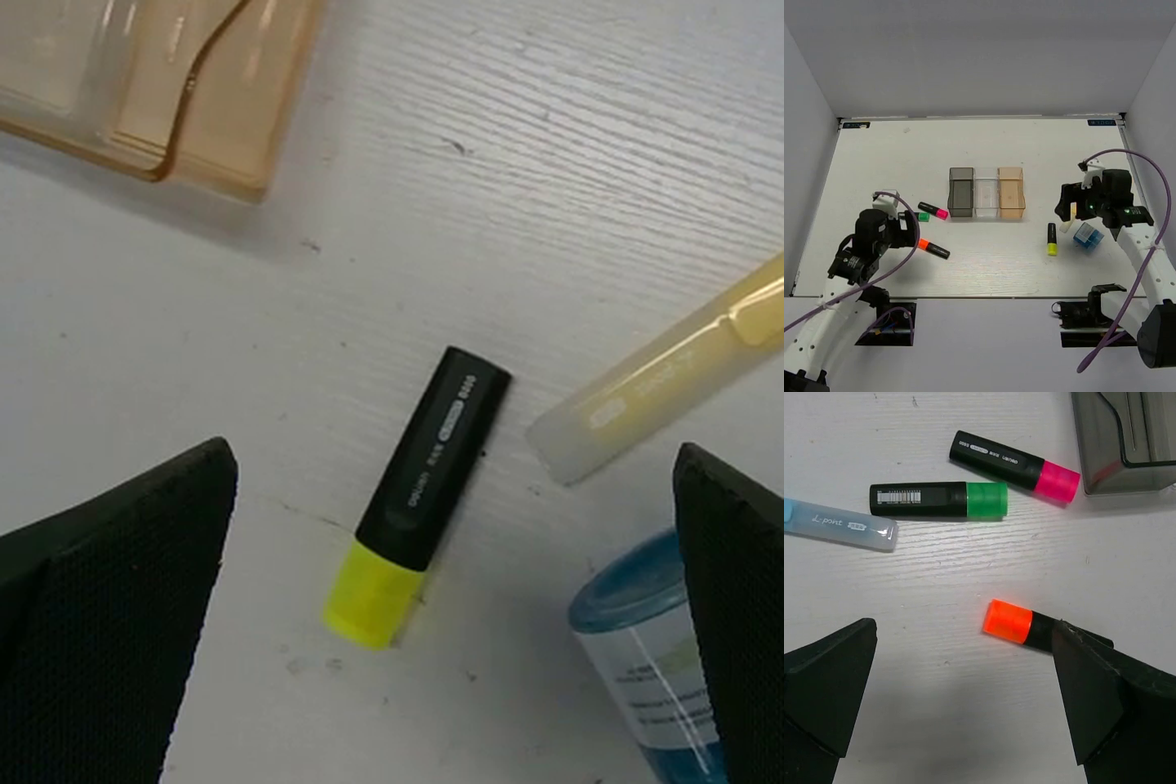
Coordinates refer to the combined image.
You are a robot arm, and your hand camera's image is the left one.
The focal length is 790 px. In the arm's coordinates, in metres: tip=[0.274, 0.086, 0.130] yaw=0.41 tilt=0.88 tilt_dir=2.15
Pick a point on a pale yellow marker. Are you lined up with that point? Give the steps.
Pale yellow marker: at (703, 352)
Spot straight below the gripper: (536, 413)
Error right in the picture ≈ 0.053 m
Error up in the picture ≈ 0.021 m
Picture right, in the arm's axes = (cos(yaw), sin(yaw)) = (cos(0.41), sin(0.41)) = (0.917, 0.399)
Picture up, in the arm's axes = (-sin(yaw), cos(yaw)) = (-0.399, 0.917)
Move = error right * picture right + error up * picture up = 0.053 * (0.917, 0.399) + 0.021 * (-0.399, 0.917) = (0.040, 0.040) m
Target = tip + move = (0.274, 0.086) + (0.040, 0.040) = (0.314, 0.126) m
Distance to move = sqrt(0.040^2 + 0.040^2) = 0.057 m
Lined up (within 0.02 m)? 0.057 >= 0.02, so no
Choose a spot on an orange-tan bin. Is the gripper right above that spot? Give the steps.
Orange-tan bin: at (152, 7)
Spot straight below the gripper: (536, 413)
Error right in the picture ≈ -0.142 m
Error up in the picture ≈ 0.145 m
Picture right, in the arm's axes = (cos(yaw), sin(yaw)) = (cos(0.41), sin(0.41)) = (0.917, 0.399)
Picture up, in the arm's axes = (-sin(yaw), cos(yaw)) = (-0.399, 0.917)
Move = error right * picture right + error up * picture up = -0.142 * (0.917, 0.399) + 0.145 * (-0.399, 0.917) = (-0.188, 0.076) m
Target = tip + move = (0.274, 0.086) + (-0.188, 0.076) = (0.086, 0.162) m
Distance to move = sqrt((-0.188)^2 + 0.076^2) = 0.203 m
Lined up (within 0.02 m)? 0.203 >= 0.02, so no
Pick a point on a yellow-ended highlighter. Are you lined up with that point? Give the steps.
Yellow-ended highlighter: at (415, 492)
Spot straight below the gripper: (536, 413)
Error right in the picture ≈ -0.039 m
Error up in the picture ≈ -0.027 m
Picture right, in the arm's axes = (cos(yaw), sin(yaw)) = (cos(0.41), sin(0.41)) = (0.917, 0.399)
Picture up, in the arm's axes = (-sin(yaw), cos(yaw)) = (-0.399, 0.917)
Move = error right * picture right + error up * picture up = -0.039 * (0.917, 0.399) + (-0.027) * (-0.399, 0.917) = (-0.025, -0.040) m
Target = tip + move = (0.274, 0.086) + (-0.025, -0.040) = (0.249, 0.046) m
Distance to move = sqrt((-0.025)^2 + (-0.040)^2) = 0.047 m
Lined up (within 0.02 m)? 0.047 >= 0.02, so no
